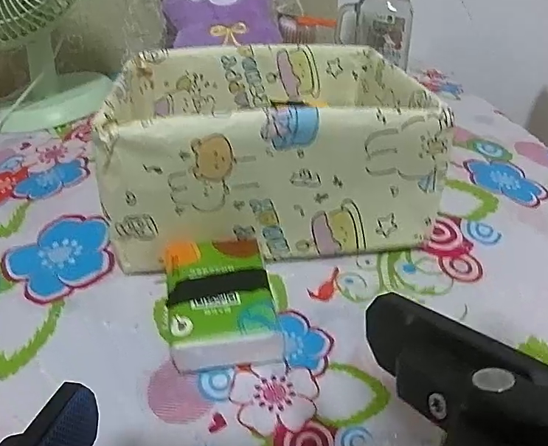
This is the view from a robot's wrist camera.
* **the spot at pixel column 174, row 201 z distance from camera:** 0.23 m.
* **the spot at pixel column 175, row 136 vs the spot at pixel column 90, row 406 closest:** The spot at pixel column 90, row 406.
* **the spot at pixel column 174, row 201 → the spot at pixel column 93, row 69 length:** 0.50 m.
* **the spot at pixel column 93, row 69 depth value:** 0.62 m.
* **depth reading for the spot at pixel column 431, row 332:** 0.09 m.
